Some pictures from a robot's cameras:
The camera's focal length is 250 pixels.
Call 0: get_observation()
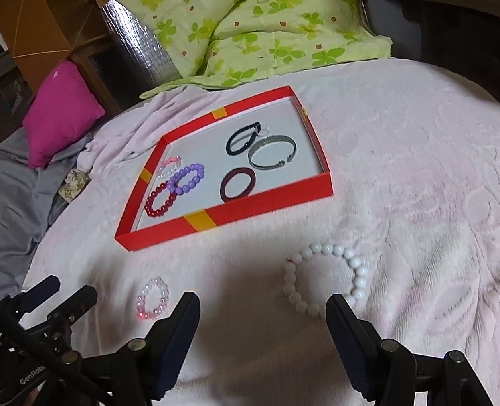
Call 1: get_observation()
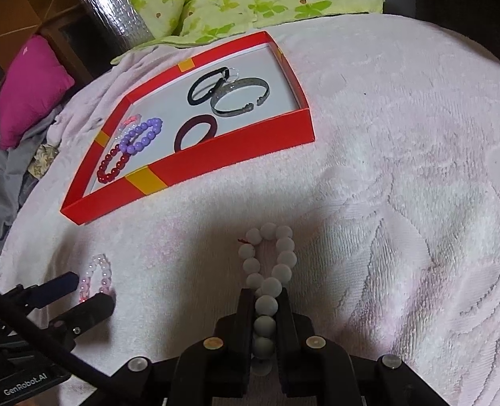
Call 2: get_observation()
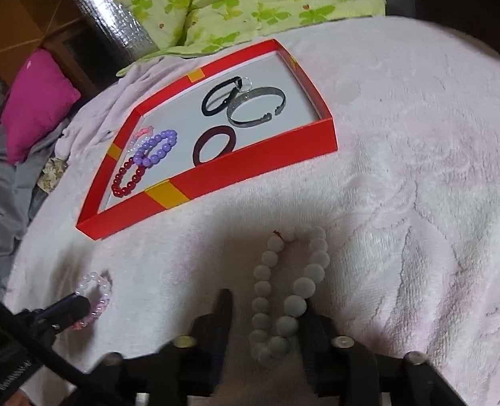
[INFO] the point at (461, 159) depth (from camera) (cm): 12.7
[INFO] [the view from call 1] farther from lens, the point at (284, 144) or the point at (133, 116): point at (133, 116)
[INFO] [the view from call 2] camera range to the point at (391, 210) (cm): 12.8
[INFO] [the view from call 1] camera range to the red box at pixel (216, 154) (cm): 17.6
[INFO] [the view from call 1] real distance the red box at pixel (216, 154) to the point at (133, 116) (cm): 25.8
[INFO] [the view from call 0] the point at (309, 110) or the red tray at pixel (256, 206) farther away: point at (309, 110)
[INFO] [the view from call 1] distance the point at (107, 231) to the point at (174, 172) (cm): 9.2
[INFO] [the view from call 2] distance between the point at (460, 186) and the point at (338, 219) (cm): 9.0
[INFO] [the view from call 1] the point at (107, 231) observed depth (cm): 20.4
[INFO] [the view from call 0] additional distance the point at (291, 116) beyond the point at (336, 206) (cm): 14.2
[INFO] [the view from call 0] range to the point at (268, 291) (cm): 18.6
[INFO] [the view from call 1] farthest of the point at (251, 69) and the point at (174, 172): point at (251, 69)
